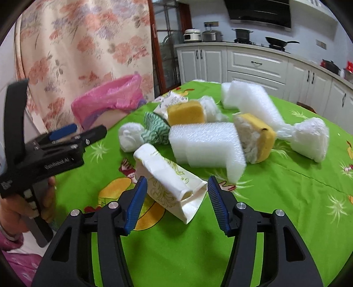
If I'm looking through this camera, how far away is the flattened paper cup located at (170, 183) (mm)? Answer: 113mm
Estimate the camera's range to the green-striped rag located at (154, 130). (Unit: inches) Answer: 8.1in
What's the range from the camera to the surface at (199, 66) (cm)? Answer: 161.7cm
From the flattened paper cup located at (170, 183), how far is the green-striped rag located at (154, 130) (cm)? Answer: 11.2cm
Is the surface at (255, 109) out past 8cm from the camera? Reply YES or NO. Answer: YES
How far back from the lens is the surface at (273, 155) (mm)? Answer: 175mm
